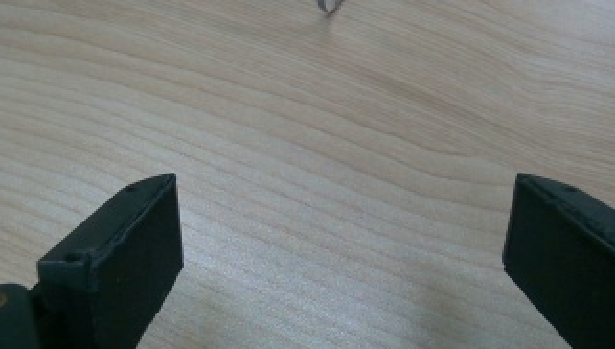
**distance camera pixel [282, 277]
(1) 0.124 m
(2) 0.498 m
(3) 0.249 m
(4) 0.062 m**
(1)

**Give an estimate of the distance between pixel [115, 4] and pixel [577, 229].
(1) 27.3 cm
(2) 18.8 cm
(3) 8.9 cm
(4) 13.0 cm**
(2)

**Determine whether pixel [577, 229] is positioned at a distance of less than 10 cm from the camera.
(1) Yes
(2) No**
(1)

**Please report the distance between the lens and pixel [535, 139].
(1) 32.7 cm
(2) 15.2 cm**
(2)

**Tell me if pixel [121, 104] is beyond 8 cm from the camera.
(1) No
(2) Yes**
(2)

